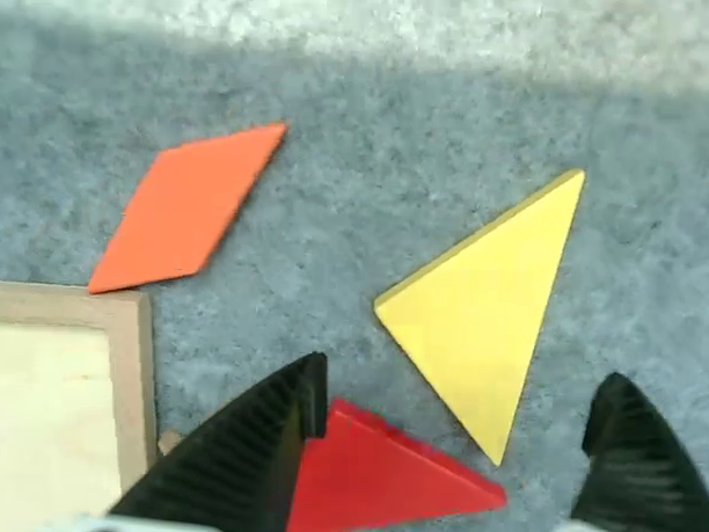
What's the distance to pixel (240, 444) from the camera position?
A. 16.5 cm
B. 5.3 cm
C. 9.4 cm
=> C
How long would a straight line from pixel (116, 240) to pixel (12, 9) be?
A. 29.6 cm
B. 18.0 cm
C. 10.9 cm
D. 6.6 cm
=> D
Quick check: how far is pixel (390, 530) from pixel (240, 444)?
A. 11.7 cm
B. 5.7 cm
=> A
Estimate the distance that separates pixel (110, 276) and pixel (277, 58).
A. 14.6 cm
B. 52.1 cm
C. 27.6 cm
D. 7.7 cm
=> D
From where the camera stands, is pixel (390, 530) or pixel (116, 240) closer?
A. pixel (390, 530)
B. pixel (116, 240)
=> B
